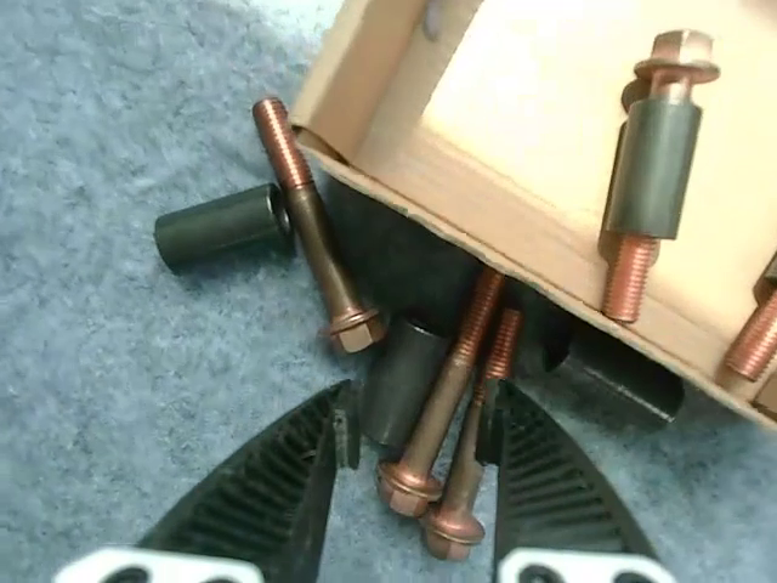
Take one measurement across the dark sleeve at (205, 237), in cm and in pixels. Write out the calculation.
Real size ≈ 3.6 cm
Opposite edges: (159, 251), (287, 215)
Size in the image = √((287 − 159)² + (251 − 215)²) = 133 px
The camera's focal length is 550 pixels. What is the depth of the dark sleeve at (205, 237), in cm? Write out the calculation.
Distance = focal length × real size / size in the image = 550 × 3.6 / 133 = 14.9 cm
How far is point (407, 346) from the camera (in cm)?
15.2
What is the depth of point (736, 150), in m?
0.154
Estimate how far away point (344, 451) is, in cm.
11.2
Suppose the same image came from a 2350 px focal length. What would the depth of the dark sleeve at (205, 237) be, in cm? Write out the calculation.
Distance = focal length × real size / size in the image = 2350 × 3.6 / 133 = 63.6 cm
